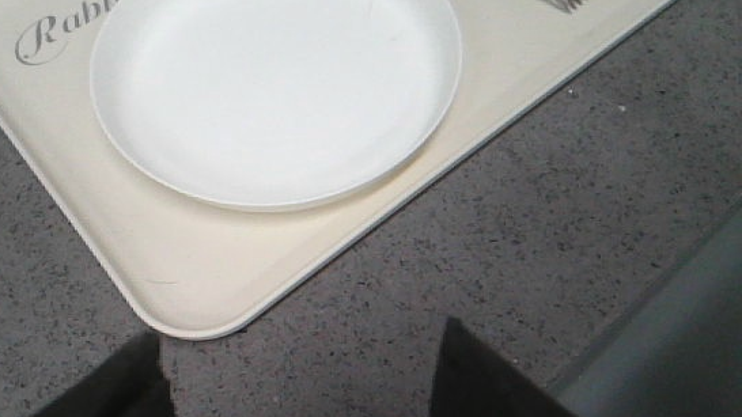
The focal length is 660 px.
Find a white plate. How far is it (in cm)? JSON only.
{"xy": [272, 68], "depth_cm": 34.7}
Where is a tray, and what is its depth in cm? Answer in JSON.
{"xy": [200, 268], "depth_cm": 29.4}
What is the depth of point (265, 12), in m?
0.37
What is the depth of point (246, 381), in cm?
26.9
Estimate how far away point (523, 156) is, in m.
0.31
